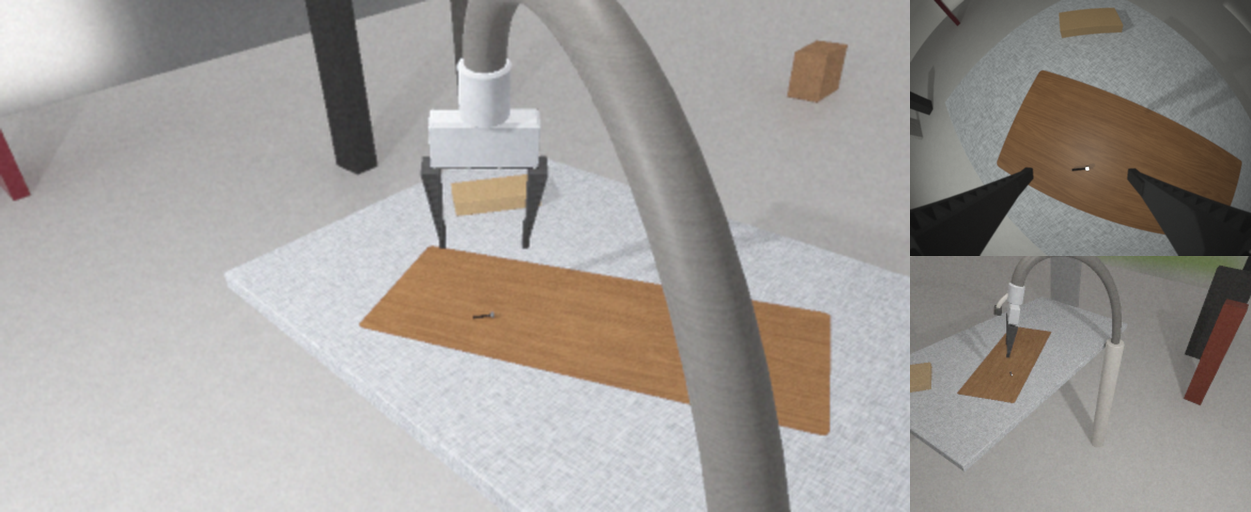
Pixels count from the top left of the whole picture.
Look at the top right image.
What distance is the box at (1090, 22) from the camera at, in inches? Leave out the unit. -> 10.8
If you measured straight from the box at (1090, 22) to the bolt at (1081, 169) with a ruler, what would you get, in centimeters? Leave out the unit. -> 31.1
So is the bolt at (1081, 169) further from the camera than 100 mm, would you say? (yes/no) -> Yes
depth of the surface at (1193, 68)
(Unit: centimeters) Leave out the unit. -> 26.6
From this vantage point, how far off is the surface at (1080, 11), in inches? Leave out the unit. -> 11.2
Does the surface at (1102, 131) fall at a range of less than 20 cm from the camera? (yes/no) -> No
